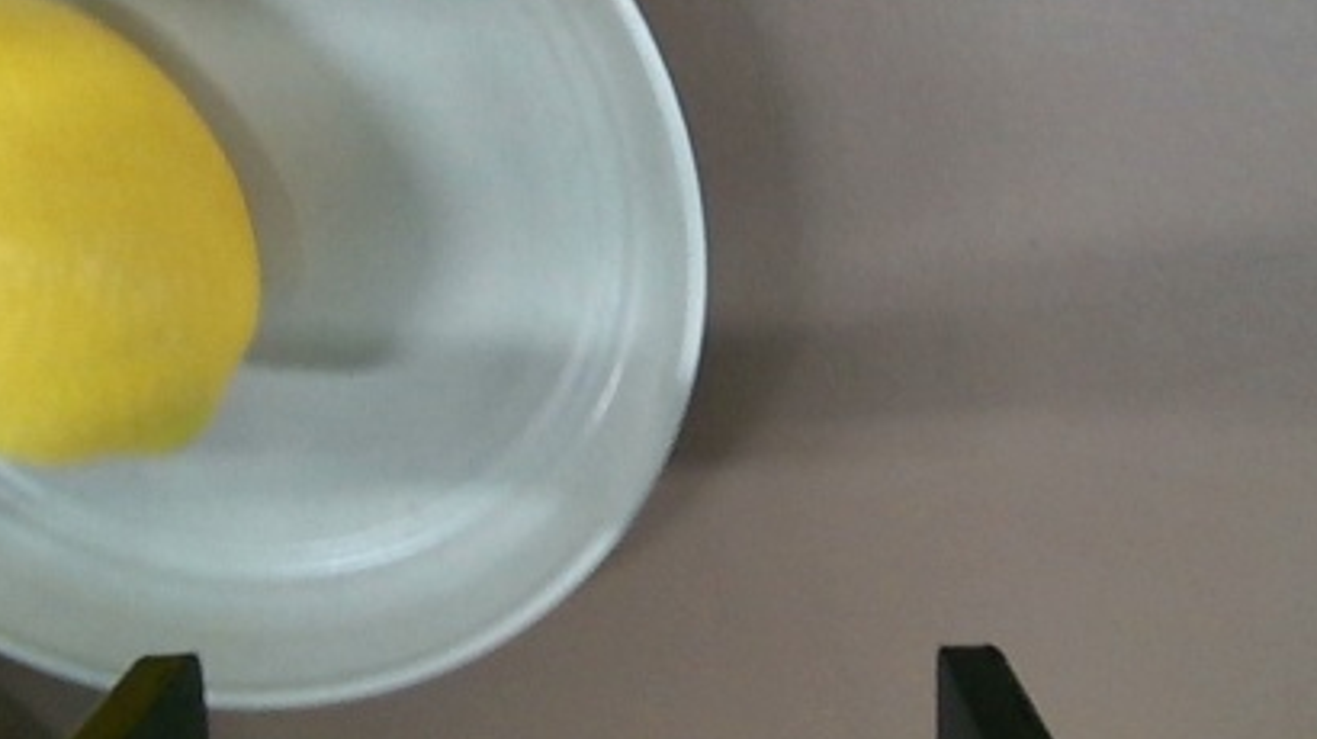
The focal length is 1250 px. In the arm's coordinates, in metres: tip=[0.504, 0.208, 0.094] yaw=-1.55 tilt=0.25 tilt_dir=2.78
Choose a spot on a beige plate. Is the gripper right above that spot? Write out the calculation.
Beige plate: pixel (525, 274)
Where the gripper would land: (631, 399)
Gap right in the picture: about -0.021 m
Gap up in the picture: about 0.020 m
Picture right, in the arm's axes = (cos(yaw), sin(yaw)) = (cos(-1.55), sin(-1.55)) = (0.021, -1.000)
Picture up, in the arm's axes = (-sin(yaw), cos(yaw)) = (1.000, 0.021)
Move = gap right * picture right + gap up * picture up = -0.021 * (0.021, -1.000) + 0.020 * (1.000, 0.021) = (0.020, 0.021) m
Goal = tip + move = (0.504, 0.208) + (0.020, 0.021) = (0.524, 0.229) m
Length of the move = sqrt(0.020^2 + 0.021^2) = 0.029 m
Lined up (within 0.02 m)? 0.029 >= 0.02, so no
